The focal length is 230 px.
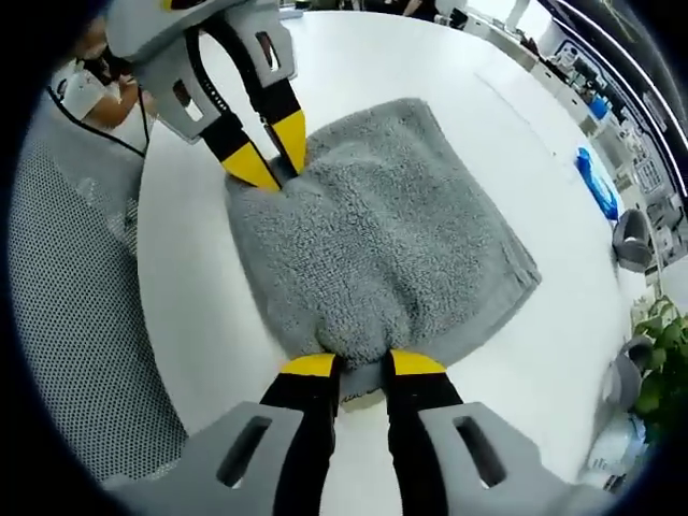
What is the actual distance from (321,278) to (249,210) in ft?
0.203

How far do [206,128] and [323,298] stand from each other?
0.370ft

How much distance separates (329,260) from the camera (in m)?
0.122

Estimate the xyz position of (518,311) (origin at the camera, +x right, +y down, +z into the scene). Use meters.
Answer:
(0.141, 0.053, 0.155)

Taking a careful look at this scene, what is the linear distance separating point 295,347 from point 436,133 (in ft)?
0.607

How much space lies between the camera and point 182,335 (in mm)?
114

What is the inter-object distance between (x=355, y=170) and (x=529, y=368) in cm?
22.3

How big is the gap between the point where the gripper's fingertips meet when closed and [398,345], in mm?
17

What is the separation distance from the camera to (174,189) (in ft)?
0.478

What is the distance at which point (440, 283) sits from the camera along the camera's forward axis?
0.406 ft

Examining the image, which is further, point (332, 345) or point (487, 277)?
point (487, 277)

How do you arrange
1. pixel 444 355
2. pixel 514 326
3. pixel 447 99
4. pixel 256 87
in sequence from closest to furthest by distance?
pixel 256 87 < pixel 444 355 < pixel 514 326 < pixel 447 99

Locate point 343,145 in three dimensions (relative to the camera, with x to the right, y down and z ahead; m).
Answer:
(-0.009, -0.075, 0.150)

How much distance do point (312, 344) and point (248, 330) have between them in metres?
0.046

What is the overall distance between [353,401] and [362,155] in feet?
0.530

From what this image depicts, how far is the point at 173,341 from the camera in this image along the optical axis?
11.1cm

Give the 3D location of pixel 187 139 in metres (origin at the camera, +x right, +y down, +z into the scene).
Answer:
(-0.091, -0.060, 0.086)

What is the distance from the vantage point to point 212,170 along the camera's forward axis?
0.513 ft

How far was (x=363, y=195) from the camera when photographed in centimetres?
13.3

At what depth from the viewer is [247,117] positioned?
18.0cm

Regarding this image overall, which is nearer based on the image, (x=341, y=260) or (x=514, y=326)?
(x=341, y=260)

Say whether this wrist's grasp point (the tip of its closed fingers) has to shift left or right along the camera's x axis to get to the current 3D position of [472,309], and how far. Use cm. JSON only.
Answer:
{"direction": "right", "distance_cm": 6.0}

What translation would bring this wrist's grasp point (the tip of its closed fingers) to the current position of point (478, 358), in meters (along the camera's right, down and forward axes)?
(0.080, 0.026, 0.011)

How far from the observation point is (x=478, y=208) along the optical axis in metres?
0.144

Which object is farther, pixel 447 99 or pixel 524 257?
pixel 447 99

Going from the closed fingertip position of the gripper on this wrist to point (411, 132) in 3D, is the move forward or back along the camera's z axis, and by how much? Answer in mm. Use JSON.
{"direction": "forward", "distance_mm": 31}

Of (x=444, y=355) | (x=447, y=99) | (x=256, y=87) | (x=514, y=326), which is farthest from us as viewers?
(x=447, y=99)
